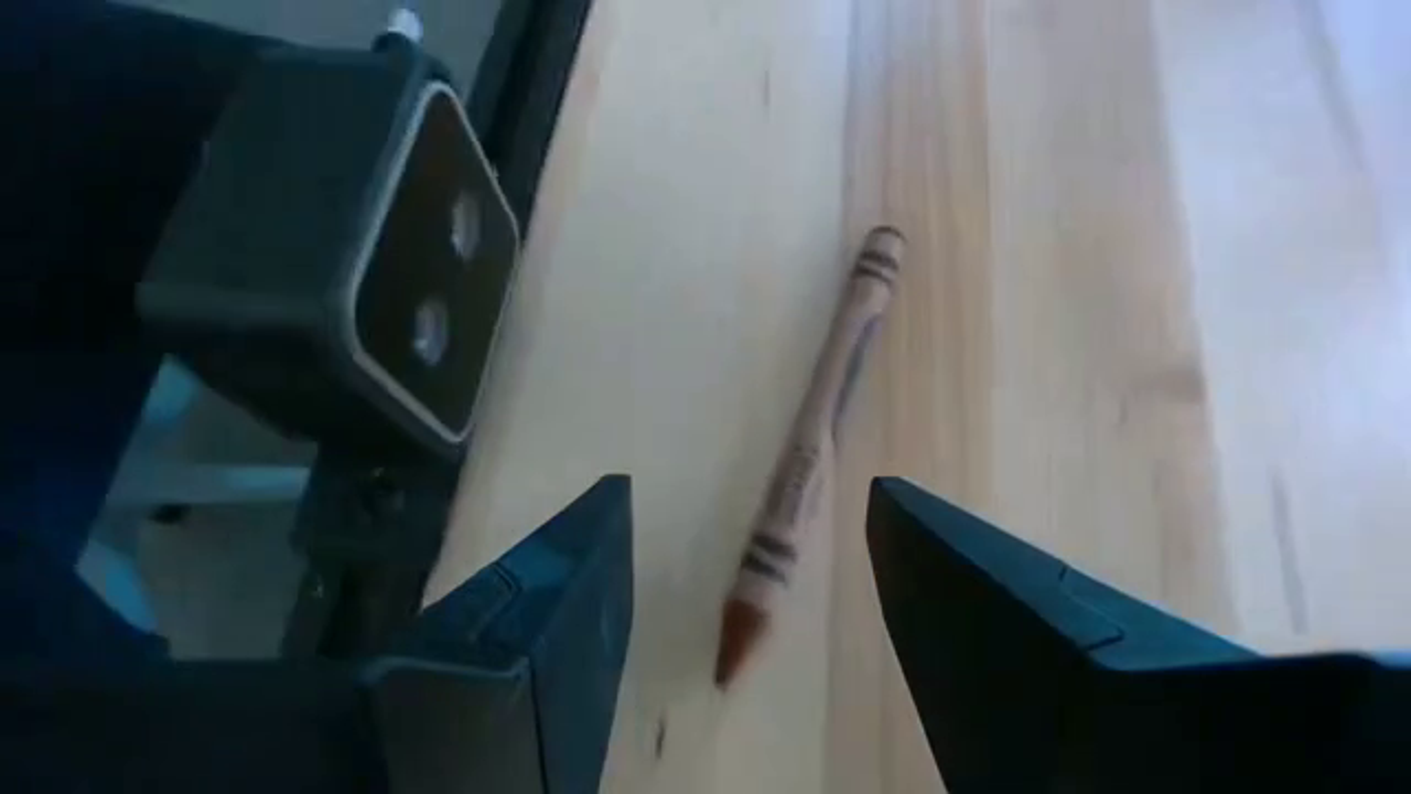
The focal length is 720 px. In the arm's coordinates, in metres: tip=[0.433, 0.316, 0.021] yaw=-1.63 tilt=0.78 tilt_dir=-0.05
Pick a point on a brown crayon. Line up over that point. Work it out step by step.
Brown crayon: pixel (805, 462)
Spot straight below the gripper: (765, 535)
Error right in the image ≈ 0.007 m
Error up in the image ≈ 0.013 m
Image right, in the arm's axes = (cos(yaw), sin(yaw)) = (cos(-1.63), sin(-1.63)) = (-0.059, -0.998)
Image up, in the arm's axes = (-sin(yaw), cos(yaw)) = (0.998, -0.059)
Move = error right * image right + error up * image up = 0.007 * (-0.059, -0.998) + 0.013 * (0.998, -0.059) = (0.013, -0.008) m
New position = tip + move = (0.433, 0.316) + (0.013, -0.008) = (0.446, 0.308) m
Distance to move = sqrt(0.013^2 + (-0.008)^2) = 0.015 m
Lined up to begin with (within 0.02 m)? 0.015 < 0.02, so yes
